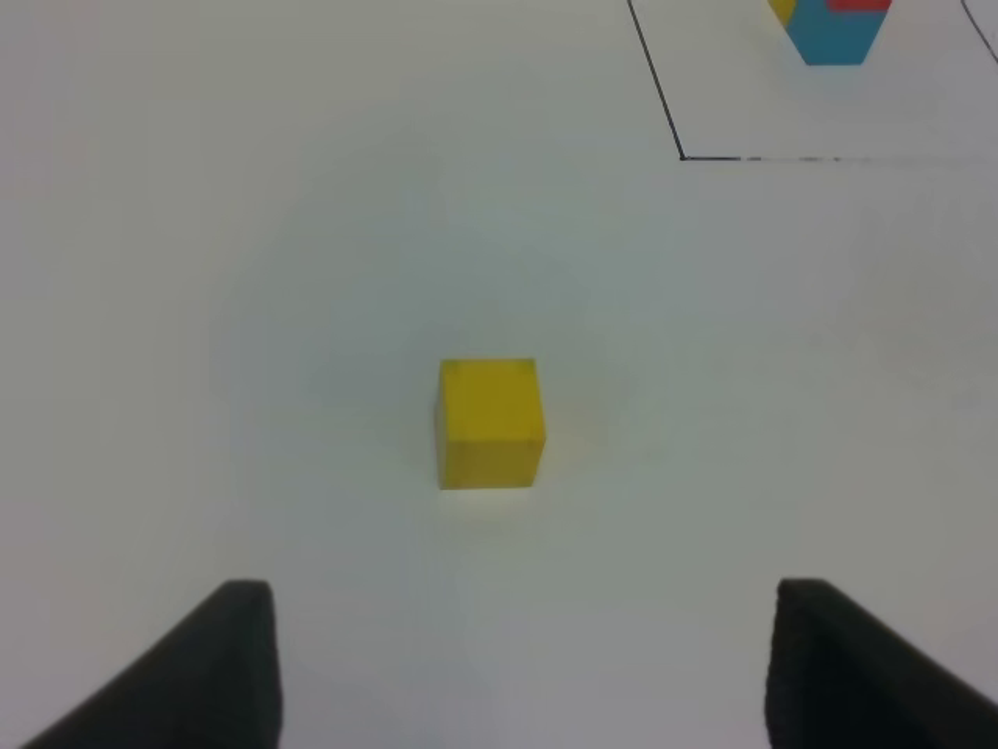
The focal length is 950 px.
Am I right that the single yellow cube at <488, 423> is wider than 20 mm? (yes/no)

Yes.

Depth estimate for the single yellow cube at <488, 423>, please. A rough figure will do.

365 mm.

